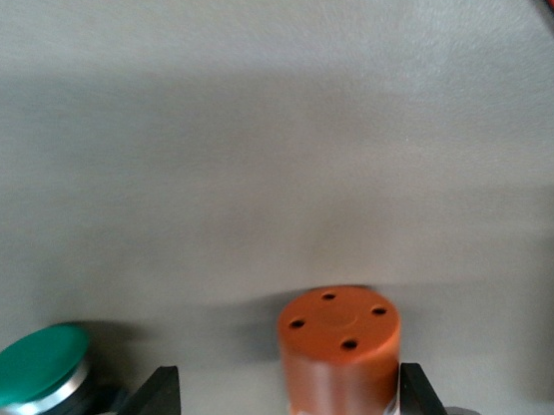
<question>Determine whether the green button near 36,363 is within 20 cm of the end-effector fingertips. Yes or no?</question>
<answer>yes</answer>
